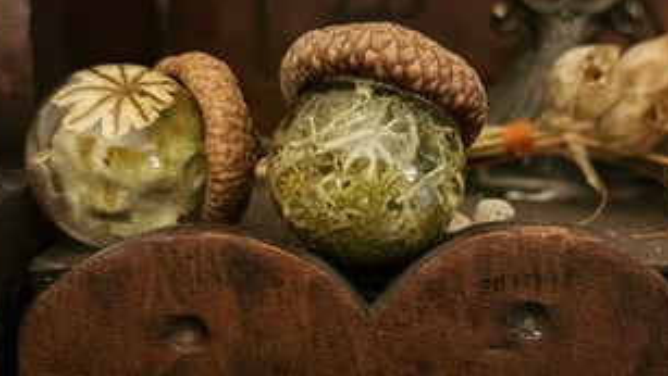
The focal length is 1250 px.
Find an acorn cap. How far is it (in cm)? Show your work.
Location: (388, 68)
Edges: (292, 44), (484, 90)
Size in the image = sqrt((484 - 292)**2 + (90 - 44)**2) = 197 px
Real size ~ 2.9 cm
Depth = focal length * real size / size in the image = 1250 * 2.9 / 197 = 18.4 cm
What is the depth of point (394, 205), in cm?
17.8
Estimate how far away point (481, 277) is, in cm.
17.7
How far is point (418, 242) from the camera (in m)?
0.18
